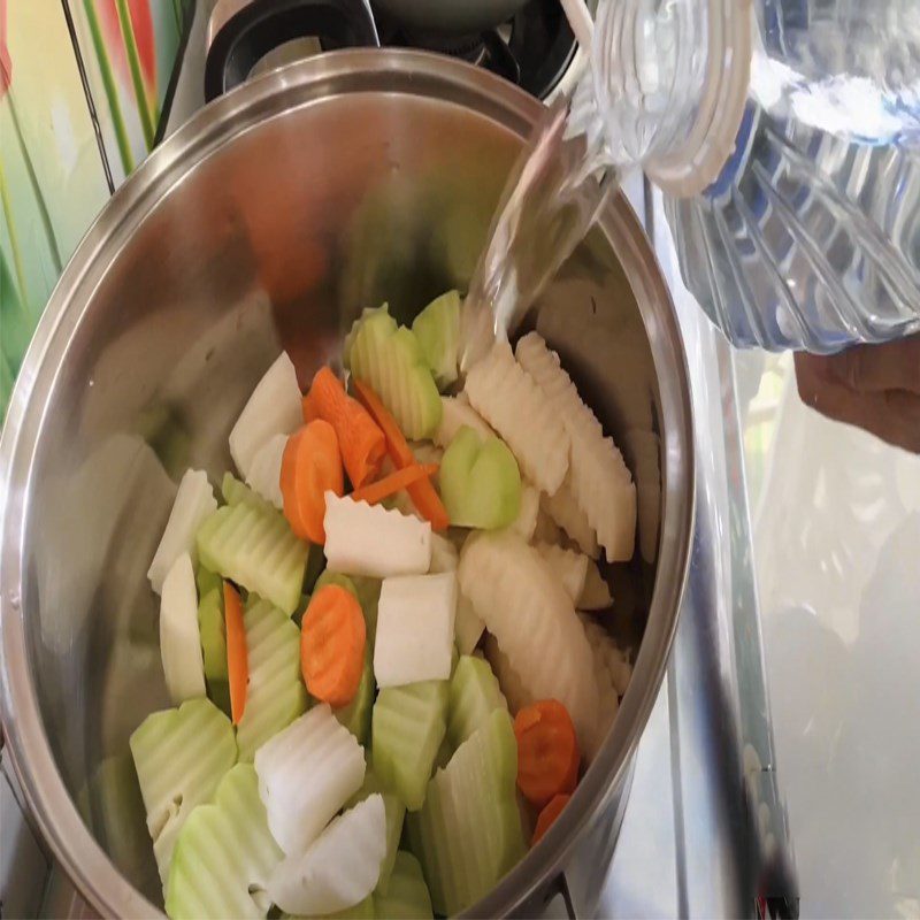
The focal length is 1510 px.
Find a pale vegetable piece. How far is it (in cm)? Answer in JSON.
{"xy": [587, 454], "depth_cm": 46.4}
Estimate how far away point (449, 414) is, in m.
0.49
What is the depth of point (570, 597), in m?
0.46
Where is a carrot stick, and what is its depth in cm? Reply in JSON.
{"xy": [404, 459], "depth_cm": 49.3}
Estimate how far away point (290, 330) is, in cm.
52.0
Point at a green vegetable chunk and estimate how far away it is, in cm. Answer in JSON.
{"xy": [179, 766], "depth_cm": 43.6}
